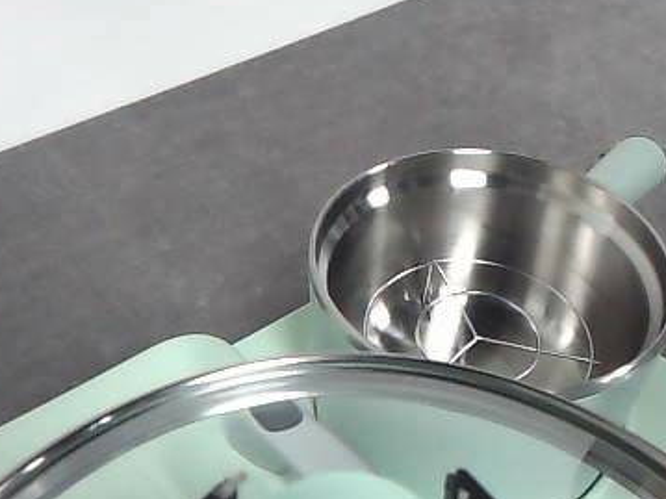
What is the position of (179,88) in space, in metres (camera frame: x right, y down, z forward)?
(-0.130, -0.136, 0.724)

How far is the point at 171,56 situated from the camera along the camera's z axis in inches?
28.06

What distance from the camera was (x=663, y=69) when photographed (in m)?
0.762

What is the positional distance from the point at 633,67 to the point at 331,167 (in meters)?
0.311

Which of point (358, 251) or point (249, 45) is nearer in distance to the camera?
point (358, 251)

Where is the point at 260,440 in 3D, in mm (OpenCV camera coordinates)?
(-29, 75, 328)

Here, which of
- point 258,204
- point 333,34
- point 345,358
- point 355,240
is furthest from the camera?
point 333,34

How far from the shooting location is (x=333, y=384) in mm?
171

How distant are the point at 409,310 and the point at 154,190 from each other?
0.275 meters

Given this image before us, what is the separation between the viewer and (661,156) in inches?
18.08

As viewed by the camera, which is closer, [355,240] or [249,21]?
[355,240]

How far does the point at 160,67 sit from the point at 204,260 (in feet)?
0.730

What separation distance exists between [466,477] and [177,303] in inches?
17.17

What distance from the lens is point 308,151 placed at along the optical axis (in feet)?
2.168

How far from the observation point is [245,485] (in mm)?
330

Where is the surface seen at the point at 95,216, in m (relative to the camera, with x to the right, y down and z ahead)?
(-0.167, -0.023, 0.598)

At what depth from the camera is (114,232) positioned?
58.5 cm

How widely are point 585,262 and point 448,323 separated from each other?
7.2cm

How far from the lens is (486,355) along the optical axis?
40.8 centimetres

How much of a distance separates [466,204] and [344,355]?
0.261 m

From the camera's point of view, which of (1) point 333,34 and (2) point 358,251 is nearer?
(2) point 358,251

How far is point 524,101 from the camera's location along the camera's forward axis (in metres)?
0.721

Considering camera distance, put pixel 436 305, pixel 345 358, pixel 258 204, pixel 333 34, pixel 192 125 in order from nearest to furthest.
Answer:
pixel 345 358
pixel 436 305
pixel 258 204
pixel 192 125
pixel 333 34
